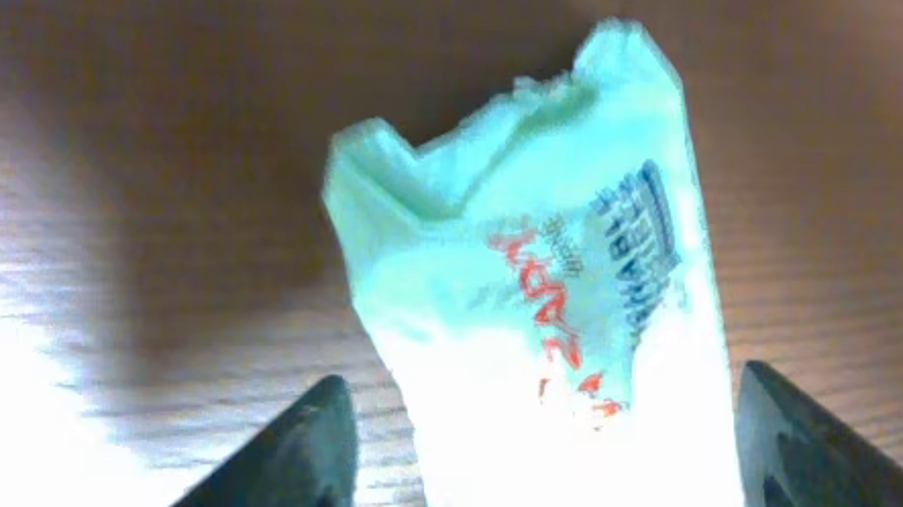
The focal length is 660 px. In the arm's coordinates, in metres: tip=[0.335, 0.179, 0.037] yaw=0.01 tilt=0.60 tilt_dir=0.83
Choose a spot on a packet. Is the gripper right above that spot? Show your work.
Packet: at (522, 229)
Where the gripper would land: (507, 412)
Offset right in the image ≈ 0.000 m
Offset up in the image ≈ 0.029 m
Image right, in the arm's axes = (cos(yaw), sin(yaw)) = (cos(0.01), sin(0.01)) = (1.000, 0.010)
Image up, in the arm's axes = (-sin(yaw), cos(yaw)) = (-0.010, 1.000)
Move = offset right * image right + offset up * image up = 0.000 * (1.000, 0.010) + 0.029 * (-0.010, 1.000) = (0.000, 0.029) m
New position = tip + move = (0.335, 0.179) + (0.000, 0.029) = (0.335, 0.208) m
Length of the move = sqrt(0.000^2 + 0.029^2) = 0.029 m
Lined up (within 0.02 m)? 0.029 >= 0.02, so no
